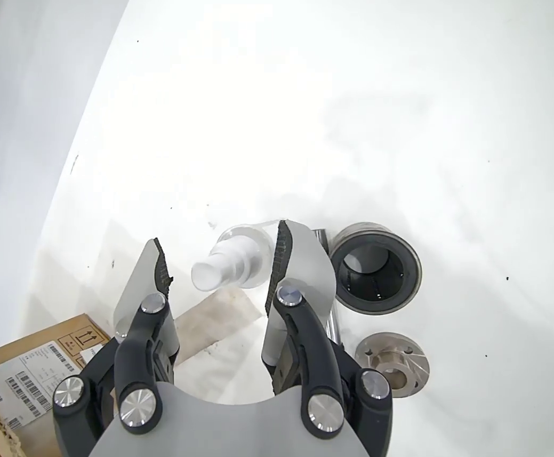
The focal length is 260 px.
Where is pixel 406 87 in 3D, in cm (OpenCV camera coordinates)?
(9.6, -10.6, 20.6)

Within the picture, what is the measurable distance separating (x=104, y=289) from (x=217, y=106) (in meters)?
0.284

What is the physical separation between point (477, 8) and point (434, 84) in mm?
59

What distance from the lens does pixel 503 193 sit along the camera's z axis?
196mm

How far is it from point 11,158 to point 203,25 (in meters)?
1.923

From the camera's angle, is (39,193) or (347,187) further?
(39,193)

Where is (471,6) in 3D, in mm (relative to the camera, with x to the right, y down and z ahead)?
(139, -157, 188)

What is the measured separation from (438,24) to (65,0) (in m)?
1.763

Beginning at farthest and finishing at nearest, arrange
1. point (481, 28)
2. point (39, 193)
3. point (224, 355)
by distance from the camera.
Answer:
point (39, 193)
point (224, 355)
point (481, 28)

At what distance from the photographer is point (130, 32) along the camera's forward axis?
0.895 ft

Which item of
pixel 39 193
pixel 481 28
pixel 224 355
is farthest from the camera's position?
pixel 39 193

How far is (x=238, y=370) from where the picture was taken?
27.0 centimetres

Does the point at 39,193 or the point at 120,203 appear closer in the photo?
the point at 120,203

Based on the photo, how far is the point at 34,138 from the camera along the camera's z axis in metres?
1.247

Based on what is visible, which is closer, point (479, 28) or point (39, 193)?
point (479, 28)

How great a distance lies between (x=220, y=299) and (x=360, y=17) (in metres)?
0.285

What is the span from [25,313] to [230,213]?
1.464 feet

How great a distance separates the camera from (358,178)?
222mm

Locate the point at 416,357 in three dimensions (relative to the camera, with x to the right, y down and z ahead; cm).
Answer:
(10.5, 9.9, 20.3)

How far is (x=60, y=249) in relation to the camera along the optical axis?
0.341 m

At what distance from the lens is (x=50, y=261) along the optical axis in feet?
1.146

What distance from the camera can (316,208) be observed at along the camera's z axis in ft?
0.766

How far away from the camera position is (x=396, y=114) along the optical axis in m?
0.210
